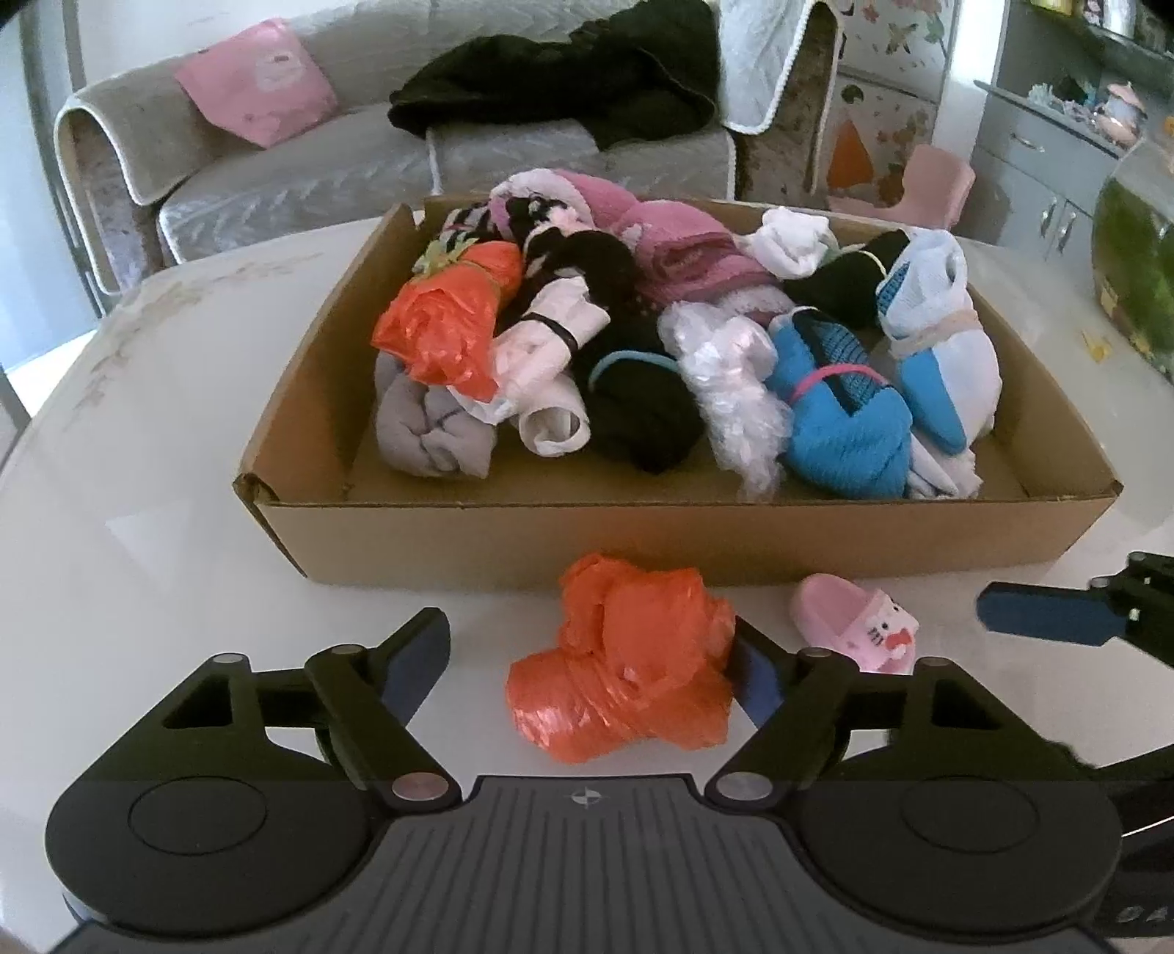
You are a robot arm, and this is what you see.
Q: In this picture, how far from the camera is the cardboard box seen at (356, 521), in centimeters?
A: 14.4
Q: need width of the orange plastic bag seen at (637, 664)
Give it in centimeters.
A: 5.2
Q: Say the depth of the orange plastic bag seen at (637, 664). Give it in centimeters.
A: 12.8
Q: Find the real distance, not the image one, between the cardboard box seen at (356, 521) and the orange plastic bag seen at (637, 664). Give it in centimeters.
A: 8.5
